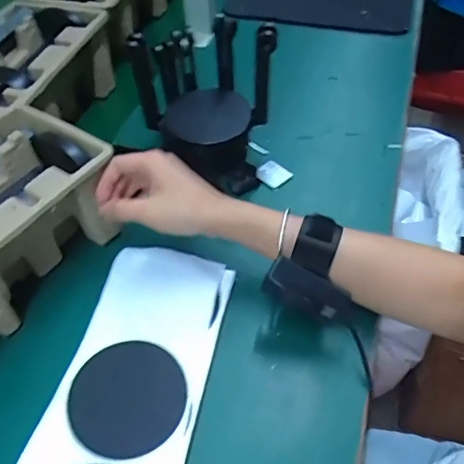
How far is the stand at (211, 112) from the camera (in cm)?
55.5
